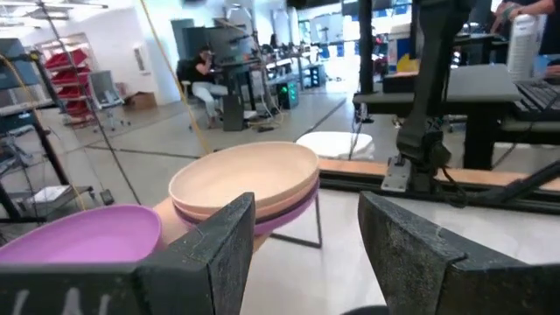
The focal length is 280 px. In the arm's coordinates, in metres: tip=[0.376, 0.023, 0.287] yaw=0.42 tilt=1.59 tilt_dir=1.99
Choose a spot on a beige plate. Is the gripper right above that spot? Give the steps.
Beige plate: pixel (271, 169)
Where the gripper would land: below the image
Offset right in the image ≈ -0.037 m
Offset up in the image ≈ 0.280 m
Image right, in the arm's axes = (cos(yaw), sin(yaw)) = (cos(0.42), sin(0.42)) = (0.913, 0.408)
Image up, in the arm's axes = (-sin(yaw), cos(yaw)) = (-0.408, 0.913)
Move = offset right × image right + offset up × image up = -0.037 × (0.913, 0.408) + 0.280 × (-0.408, 0.913) = (-0.148, 0.241) m
Target = tip + move = (0.376, 0.023) + (-0.148, 0.241) = (0.228, 0.264) m
Distance to move = √((-0.148)² + 0.241²) = 0.283 m
Lined up (within 0.02 m)? 0.283 ≥ 0.02, so no
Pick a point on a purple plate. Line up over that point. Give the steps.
Purple plate: pixel (109, 234)
Where the gripper would land: below the image
Offset right in the image ≈ -0.210 m
Offset up in the image ≈ 0.164 m
Image right, in the arm's axes = (cos(yaw), sin(yaw)) = (cos(0.42), sin(0.42)) = (0.913, 0.408)
Image up, in the arm's axes = (-sin(yaw), cos(yaw)) = (-0.408, 0.913)
Move = offset right × image right + offset up × image up = -0.210 × (0.913, 0.408) + 0.164 × (-0.408, 0.913) = (-0.259, 0.064) m
Target = tip + move = (0.376, 0.023) + (-0.259, 0.064) = (0.117, 0.087) m
Distance to move = √((-0.259)² + 0.064²) = 0.267 m
Lined up before the move (within 0.02 m)? 0.267 ≥ 0.02, so no
